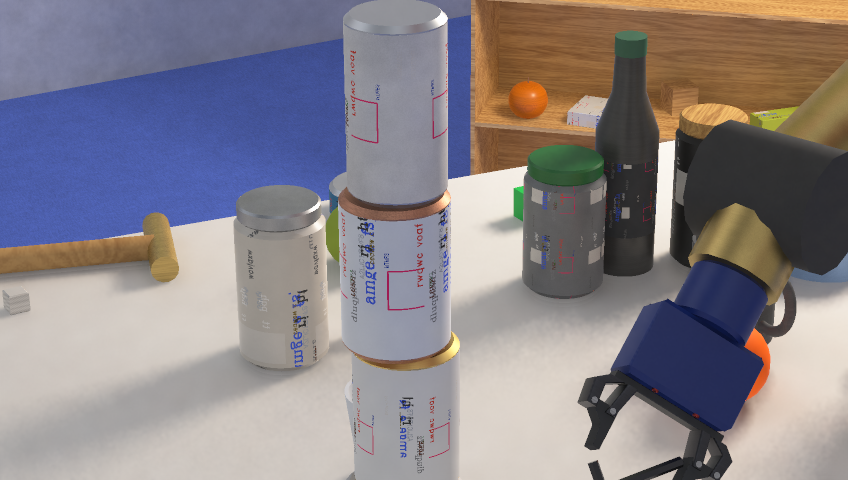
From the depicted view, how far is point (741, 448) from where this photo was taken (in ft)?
4.888

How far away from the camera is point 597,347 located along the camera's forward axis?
1652 mm

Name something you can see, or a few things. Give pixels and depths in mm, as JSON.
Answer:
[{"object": "block", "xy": [16, 300], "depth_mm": 1714}, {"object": "jar", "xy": [281, 277], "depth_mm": 1572}]

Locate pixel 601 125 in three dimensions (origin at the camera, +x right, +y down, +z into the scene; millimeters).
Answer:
(166, -107, 1746)

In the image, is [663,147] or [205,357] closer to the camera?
[205,357]

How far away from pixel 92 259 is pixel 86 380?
227mm

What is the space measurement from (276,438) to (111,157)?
2.572 m

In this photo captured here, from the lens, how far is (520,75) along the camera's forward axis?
11.884 ft

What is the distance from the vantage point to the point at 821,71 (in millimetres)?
3468

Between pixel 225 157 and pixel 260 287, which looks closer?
pixel 260 287

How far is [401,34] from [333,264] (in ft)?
2.261

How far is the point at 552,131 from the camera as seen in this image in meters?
3.429

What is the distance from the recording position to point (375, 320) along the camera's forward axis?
122.4cm

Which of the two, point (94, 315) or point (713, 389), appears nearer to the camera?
point (713, 389)

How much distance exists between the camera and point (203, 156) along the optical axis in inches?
157.50

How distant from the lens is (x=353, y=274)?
4.006ft

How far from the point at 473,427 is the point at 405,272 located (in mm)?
346

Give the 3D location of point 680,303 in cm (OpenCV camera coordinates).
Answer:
(17.7, 4.4, 129.1)
